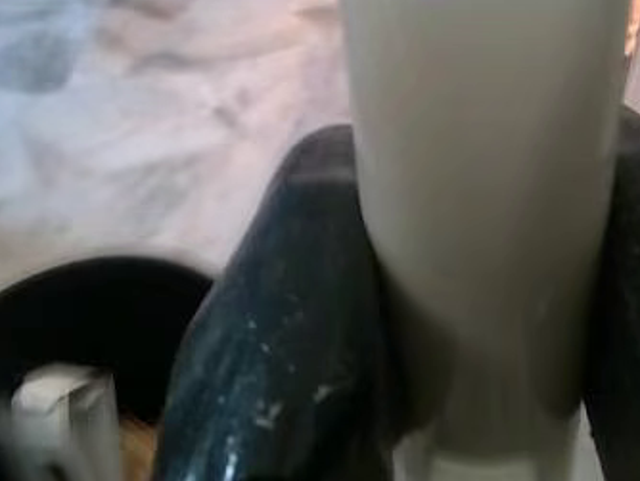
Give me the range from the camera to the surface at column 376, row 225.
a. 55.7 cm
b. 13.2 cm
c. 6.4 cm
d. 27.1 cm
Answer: c
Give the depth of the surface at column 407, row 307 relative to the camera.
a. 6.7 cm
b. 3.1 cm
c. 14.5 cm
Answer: a
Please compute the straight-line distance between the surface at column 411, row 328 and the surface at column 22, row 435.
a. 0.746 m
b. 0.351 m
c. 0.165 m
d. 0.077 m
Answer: a
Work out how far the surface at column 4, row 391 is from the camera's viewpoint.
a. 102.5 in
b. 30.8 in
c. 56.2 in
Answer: b
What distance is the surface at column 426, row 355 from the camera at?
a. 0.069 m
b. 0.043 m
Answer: a
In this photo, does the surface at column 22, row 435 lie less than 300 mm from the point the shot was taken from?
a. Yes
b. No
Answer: b
